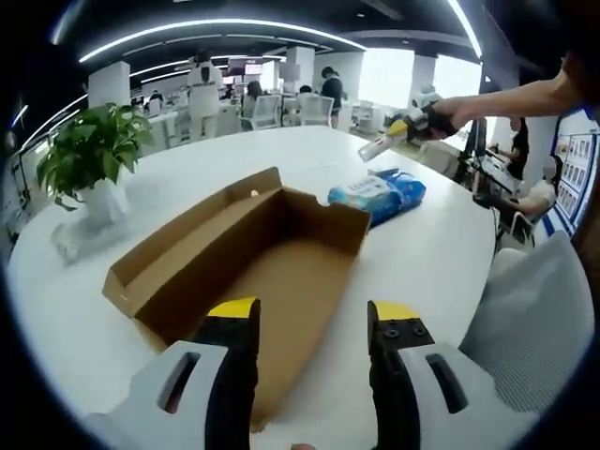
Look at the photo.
Who's farther from the camera here, the white table at x=431, y=253 or the point at x=192, y=88?
[1] the point at x=192, y=88
[2] the white table at x=431, y=253
Answer:
[1]
Taking depth into account, what's the distance between the blue wipe packs at x=380, y=194 and the point at x=232, y=321?
[1] 12.5 cm
[2] 36.4 cm
[3] 62.1 cm
[4] 21.3 cm
Answer:
[2]
What's the z-distance of the blue wipe packs at x=380, y=194 from the camera?
[1] 75.1 cm
[2] 38.1 cm
Answer:
[2]
